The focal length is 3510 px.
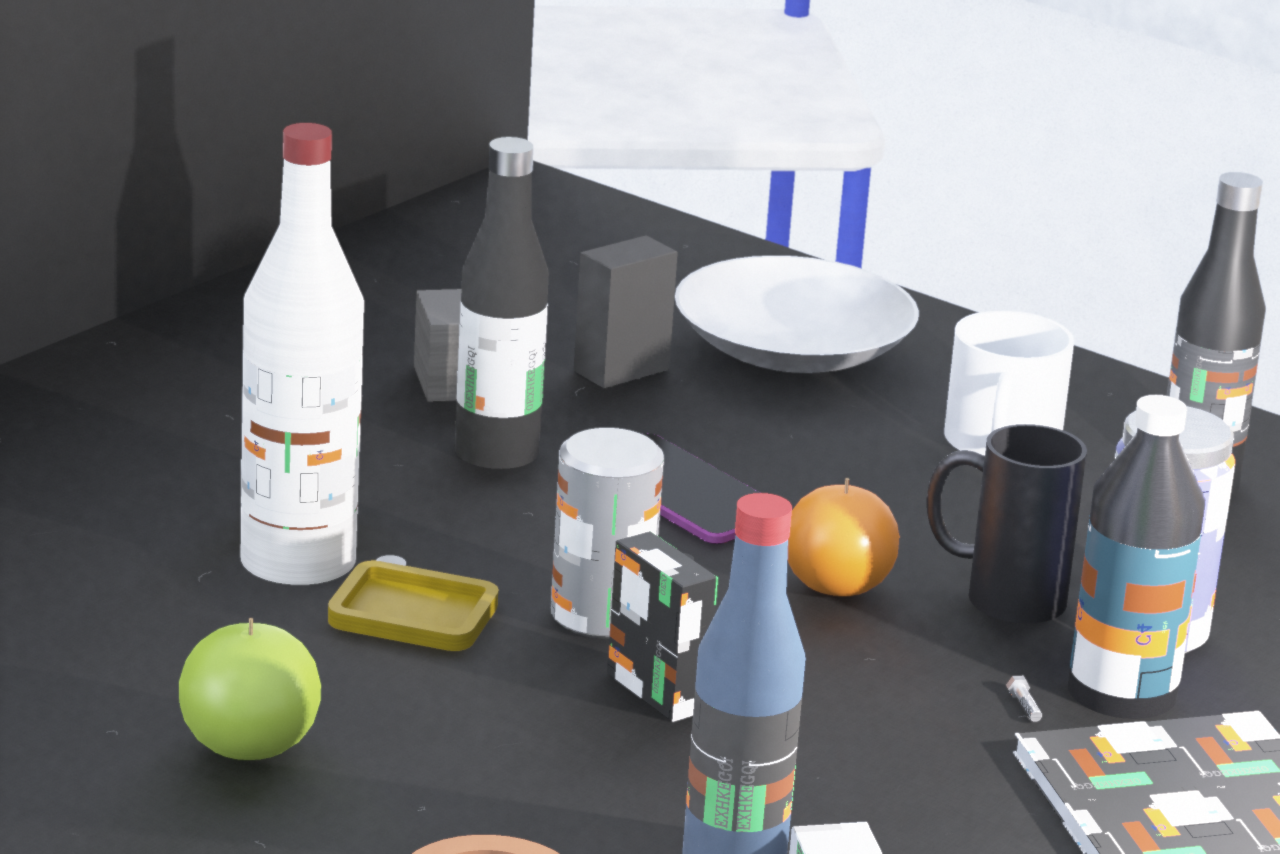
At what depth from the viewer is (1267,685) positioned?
2246 millimetres

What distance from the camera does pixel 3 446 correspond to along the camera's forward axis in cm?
244.2

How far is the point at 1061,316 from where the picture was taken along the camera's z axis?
4321 mm

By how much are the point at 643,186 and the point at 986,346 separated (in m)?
2.09

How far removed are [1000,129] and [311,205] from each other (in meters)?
2.81

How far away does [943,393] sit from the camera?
2.62 metres

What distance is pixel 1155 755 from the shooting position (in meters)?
2.13

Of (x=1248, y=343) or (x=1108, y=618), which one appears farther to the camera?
(x=1248, y=343)

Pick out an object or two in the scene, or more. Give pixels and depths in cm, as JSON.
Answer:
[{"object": "bottle", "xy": [1223, 317], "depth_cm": 242.4}, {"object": "bowl", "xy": [796, 312], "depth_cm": 272.2}]

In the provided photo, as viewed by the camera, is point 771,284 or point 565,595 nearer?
point 565,595

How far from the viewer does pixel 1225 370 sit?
244.0cm

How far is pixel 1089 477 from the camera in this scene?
2.50 meters

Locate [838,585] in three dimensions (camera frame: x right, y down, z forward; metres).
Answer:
(0.130, 0.104, 2.290)

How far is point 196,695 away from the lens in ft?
6.74

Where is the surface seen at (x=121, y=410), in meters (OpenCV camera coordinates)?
(-0.370, -0.012, 2.505)

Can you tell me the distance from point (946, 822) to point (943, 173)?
273.4 cm

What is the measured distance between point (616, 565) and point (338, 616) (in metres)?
0.19

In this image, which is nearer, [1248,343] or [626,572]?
[626,572]
